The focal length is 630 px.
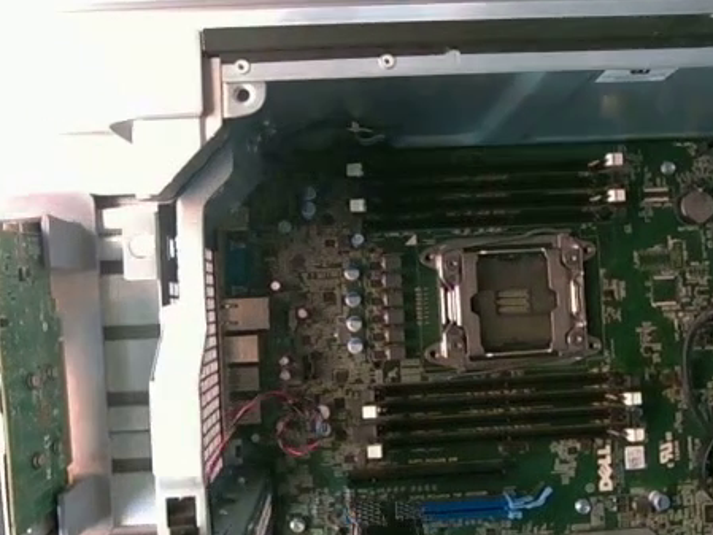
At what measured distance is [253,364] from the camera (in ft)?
1.121

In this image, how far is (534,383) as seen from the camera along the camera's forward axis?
0.358 metres

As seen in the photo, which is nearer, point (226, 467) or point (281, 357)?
point (226, 467)

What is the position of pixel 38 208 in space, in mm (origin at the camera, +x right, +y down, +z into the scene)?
(-191, -35, 374)

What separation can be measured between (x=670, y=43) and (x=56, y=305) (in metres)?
0.337

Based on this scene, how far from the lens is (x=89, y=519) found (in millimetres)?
351

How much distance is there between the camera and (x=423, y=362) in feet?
1.178

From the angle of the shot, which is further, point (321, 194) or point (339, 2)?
point (339, 2)

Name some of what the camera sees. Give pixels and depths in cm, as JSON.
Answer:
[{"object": "wider card", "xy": [29, 369], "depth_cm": 31.4}, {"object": "processor socket", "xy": [510, 302], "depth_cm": 36.0}]

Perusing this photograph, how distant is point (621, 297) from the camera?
0.365 m

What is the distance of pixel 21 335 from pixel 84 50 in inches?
7.31

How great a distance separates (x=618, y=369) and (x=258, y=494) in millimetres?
216

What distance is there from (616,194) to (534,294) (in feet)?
0.237

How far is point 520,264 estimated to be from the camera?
36.2 cm

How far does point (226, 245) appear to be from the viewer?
1.136 feet

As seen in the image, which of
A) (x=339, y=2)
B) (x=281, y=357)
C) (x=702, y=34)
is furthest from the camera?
(x=339, y=2)

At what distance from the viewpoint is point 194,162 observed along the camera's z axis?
0.723ft

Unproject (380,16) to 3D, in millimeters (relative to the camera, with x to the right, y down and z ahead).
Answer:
(15, -157, 394)
